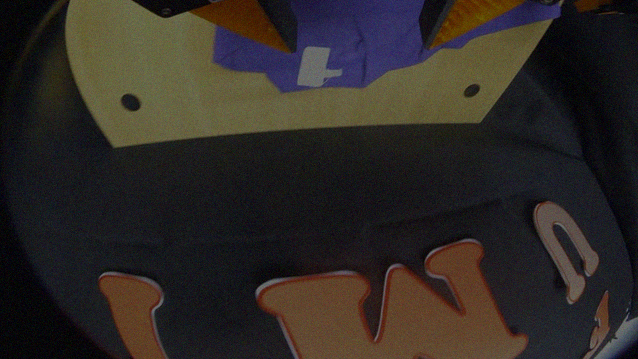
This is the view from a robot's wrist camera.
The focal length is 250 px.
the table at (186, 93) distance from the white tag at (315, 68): 0.274 meters
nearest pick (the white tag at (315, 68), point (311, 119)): The white tag at (315, 68)
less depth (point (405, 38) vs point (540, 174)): Point (405, 38)
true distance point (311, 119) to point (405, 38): 0.297 meters
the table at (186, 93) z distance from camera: 0.422 meters
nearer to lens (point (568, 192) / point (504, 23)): Point (504, 23)
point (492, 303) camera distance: 0.257 meters
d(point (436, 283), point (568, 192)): 0.528 meters
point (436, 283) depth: 0.297 meters
